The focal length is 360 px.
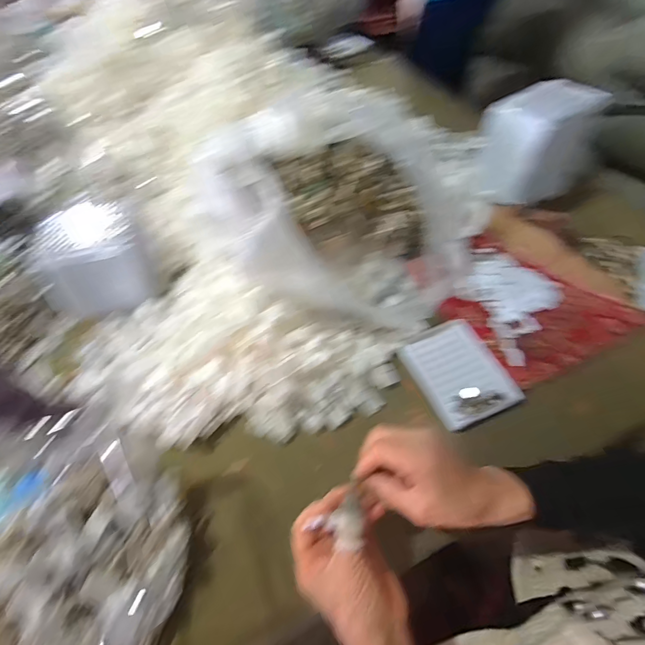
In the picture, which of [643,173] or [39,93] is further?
[643,173]

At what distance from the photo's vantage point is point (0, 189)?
79.3cm

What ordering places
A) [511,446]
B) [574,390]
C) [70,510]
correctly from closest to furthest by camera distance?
[70,510]
[574,390]
[511,446]

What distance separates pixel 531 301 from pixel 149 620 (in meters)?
0.59

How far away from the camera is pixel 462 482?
1.007 feet

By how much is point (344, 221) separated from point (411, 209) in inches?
4.32

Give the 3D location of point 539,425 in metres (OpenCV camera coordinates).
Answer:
(0.316, 0.150, 0.528)

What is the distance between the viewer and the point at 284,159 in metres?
0.47

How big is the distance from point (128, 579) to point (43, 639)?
0.07m

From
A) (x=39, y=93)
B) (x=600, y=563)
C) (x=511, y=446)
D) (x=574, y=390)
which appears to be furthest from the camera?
(x=39, y=93)

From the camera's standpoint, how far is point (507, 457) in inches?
21.89

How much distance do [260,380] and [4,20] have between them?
69.50 inches

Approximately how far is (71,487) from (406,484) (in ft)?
1.08

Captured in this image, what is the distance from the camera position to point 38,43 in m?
1.21

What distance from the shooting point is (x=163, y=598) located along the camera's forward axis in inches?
13.76

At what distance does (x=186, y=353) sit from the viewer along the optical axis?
1.523 ft

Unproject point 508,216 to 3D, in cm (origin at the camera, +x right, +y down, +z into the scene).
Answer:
(29.6, -16.9, 57.6)

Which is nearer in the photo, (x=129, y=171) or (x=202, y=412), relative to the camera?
(x=202, y=412)

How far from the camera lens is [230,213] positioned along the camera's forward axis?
458 mm

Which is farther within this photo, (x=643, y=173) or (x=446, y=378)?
(x=643, y=173)

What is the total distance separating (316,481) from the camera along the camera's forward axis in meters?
0.45

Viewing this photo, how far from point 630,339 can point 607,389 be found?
3.09 inches

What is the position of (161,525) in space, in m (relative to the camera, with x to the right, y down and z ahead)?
(-0.163, 0.205, 0.367)
